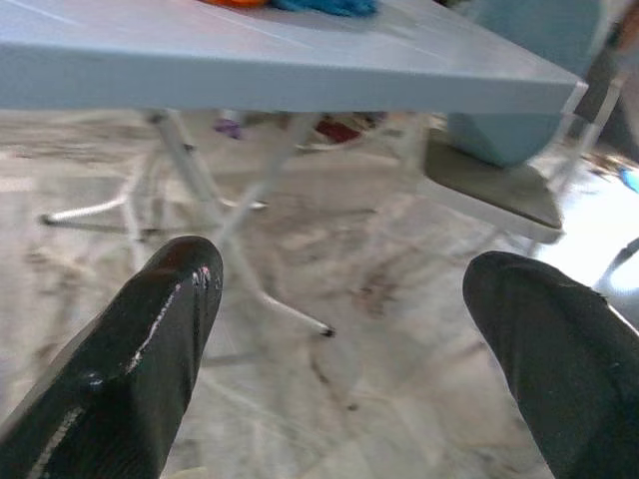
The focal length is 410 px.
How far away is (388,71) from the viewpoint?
0.338 metres

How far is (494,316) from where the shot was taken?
3.62 inches

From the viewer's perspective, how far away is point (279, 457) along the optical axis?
2.605 feet

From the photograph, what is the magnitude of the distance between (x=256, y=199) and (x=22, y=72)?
1.599 ft

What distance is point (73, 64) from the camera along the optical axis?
23.3cm

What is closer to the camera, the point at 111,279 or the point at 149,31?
the point at 149,31

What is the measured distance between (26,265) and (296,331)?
63.3 cm

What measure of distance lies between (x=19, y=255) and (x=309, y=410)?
748 millimetres

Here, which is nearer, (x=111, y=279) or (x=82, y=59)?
(x=82, y=59)

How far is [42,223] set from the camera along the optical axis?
1.015 m

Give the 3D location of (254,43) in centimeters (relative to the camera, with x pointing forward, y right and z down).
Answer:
(30.0, -5.1, -14.5)

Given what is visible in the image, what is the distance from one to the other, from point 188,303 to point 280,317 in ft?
3.117

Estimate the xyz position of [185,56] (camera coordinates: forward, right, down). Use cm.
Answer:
(25.8, -8.7, -11.6)

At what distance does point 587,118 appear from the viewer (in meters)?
0.993

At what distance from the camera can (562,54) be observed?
0.916m

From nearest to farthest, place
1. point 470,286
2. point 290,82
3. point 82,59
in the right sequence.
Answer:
point 470,286, point 82,59, point 290,82

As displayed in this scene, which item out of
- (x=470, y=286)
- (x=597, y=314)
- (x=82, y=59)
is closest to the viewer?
(x=597, y=314)

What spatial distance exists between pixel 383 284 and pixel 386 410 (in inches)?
14.75

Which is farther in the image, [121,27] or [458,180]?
[458,180]

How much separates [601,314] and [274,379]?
2.914ft

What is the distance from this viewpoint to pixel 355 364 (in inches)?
38.21

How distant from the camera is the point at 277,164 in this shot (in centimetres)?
67.0

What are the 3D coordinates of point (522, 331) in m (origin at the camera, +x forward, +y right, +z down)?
(0.081, 0.040, 0.019)
